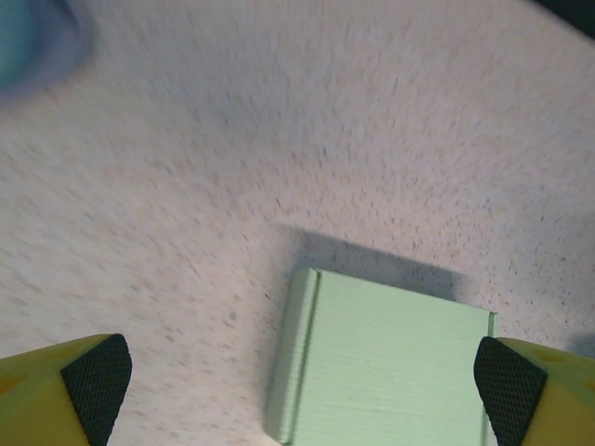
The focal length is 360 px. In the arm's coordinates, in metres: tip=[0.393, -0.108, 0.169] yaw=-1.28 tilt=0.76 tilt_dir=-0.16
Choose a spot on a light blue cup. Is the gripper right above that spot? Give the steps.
Light blue cup: pixel (17, 23)
Spot straight below the gripper: (212, 318)
Offset right in the image ≈ -0.117 m
Offset up in the image ≈ 0.156 m
Image right, in the arm's axes = (cos(yaw), sin(yaw)) = (cos(-1.28), sin(-1.28)) = (0.287, -0.958)
Image up, in the arm's axes = (-sin(yaw), cos(yaw)) = (0.958, 0.287)
Move = offset right · image right + offset up · image up = -0.117 · (0.287, -0.958) + 0.156 · (0.958, 0.287) = (0.116, 0.157) m
New position = tip + move = (0.393, -0.108) + (0.116, 0.157) = (0.509, 0.049) m
Length of the move = √(0.116² + 0.157²) = 0.195 m
Lined up (within 0.02 m)? 0.195 ≥ 0.02, so no
